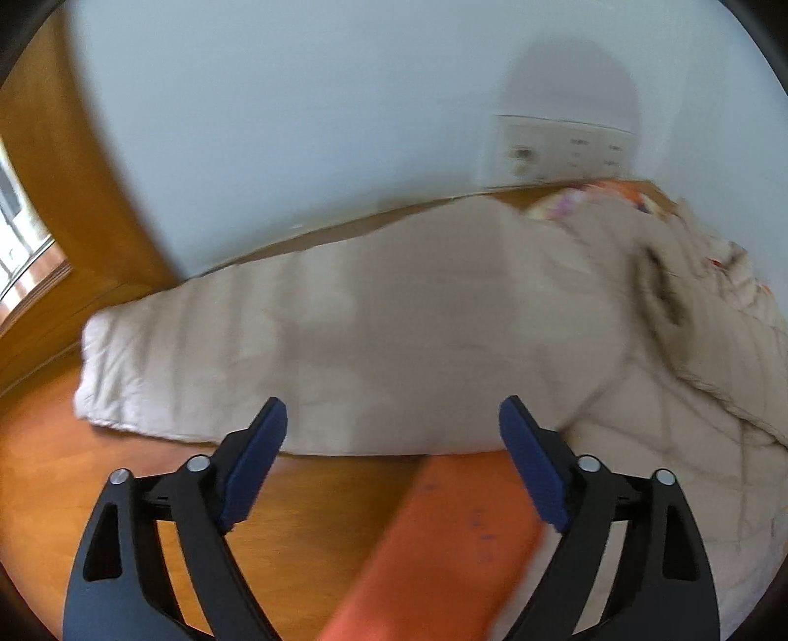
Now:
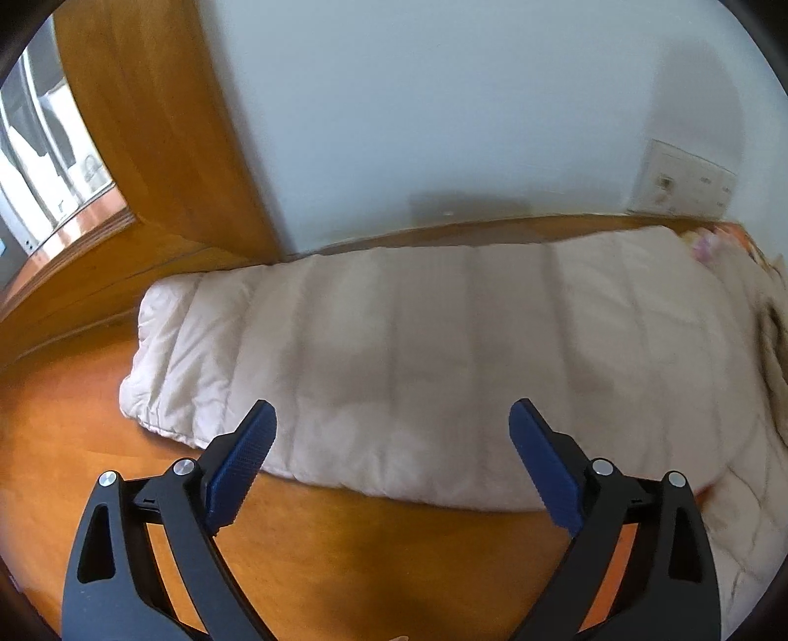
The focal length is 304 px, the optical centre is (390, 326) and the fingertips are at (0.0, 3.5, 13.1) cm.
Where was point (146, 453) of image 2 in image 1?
[95, 445]
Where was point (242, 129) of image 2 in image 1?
[125, 179]
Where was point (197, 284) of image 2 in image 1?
[119, 312]
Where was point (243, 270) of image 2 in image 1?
[150, 296]
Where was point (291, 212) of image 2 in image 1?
[177, 245]
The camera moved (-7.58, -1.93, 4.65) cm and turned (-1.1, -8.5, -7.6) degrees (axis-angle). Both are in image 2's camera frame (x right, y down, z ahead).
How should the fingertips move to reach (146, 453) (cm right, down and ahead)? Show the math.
Same point in image 1: (95, 445)
Lens distortion: noticeable, but triangulation still works here
With the camera's turn undone = (95, 445) rotated by (1.1, 8.5, 7.6) degrees = (163, 392)
Shift in y = 392 − 453 = -61 px
Pixels from centre = 392 − 326 = 66 px
Depth = (focal length × move down − pixels from centre × move ahead) ÷ shift = (304 × (-1.93) − 66 × 4.65) ÷ (-61) = (-586.72 − 306.9) ÷ (-61) = -893.62 ÷ (-61) = 14.6 cm
Right of the camera ≈ -16.9 cm
Down from the camera ≈ 8.8 cm
Offset = (right, down, depth) − fingertips = (-16.9, 8.8, 14.6) − (0.0, 3.5, 13.1) = (-16.9, 5.3, 1.5) cm
Is that point where the fingertips would close? no
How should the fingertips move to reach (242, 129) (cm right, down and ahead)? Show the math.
Same point in image 1: (125, 179)
Lens distortion: too large to triangulate
Depth ≈ 13.9 cm
Right of the camera ≈ -8.9 cm
Down from the camera ≈ -11.9 cm
Offset = (right, down, depth) − fingertips = (-8.9, -11.9, 13.9) − (0.0, 3.5, 13.1) = (-8.9, -15.4, 0.8) cm
Is that point where the fingertips would close? no
